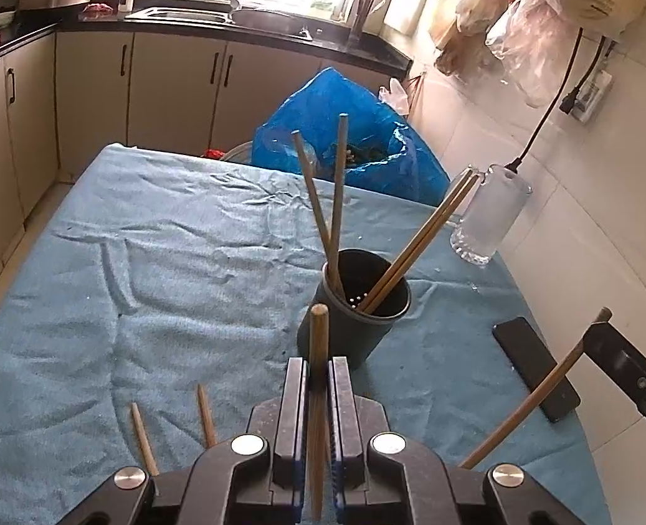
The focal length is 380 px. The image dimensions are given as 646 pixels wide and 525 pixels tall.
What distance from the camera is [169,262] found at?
0.408 meters

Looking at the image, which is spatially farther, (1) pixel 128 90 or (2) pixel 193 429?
(1) pixel 128 90

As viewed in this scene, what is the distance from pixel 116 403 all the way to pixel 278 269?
244 millimetres

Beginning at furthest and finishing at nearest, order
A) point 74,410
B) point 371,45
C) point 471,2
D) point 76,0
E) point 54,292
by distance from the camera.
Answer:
1. point 371,45
2. point 76,0
3. point 471,2
4. point 54,292
5. point 74,410

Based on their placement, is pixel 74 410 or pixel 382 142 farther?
pixel 382 142

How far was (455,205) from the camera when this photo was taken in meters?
0.335

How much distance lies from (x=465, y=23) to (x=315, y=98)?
1.545ft

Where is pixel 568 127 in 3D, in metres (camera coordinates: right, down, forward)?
(0.489, -0.270, 0.615)

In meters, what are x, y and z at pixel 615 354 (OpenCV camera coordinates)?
(0.133, 0.041, 0.133)

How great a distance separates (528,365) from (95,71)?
1.655 m

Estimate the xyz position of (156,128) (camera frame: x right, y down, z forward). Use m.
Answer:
(-0.688, -0.559, 1.417)

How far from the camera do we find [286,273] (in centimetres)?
45.3

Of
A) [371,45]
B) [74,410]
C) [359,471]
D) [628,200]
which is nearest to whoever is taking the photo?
[359,471]

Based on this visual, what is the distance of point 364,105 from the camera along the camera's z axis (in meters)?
0.830

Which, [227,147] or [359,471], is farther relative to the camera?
[227,147]

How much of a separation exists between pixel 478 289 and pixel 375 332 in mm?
299

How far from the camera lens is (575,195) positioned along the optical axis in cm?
59.9

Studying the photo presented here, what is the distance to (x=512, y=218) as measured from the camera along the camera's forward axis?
21.61 inches

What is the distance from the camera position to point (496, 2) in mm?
732

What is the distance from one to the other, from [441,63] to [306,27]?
921mm

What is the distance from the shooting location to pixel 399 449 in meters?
0.076

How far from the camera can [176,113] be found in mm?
1387

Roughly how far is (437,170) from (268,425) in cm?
84.0
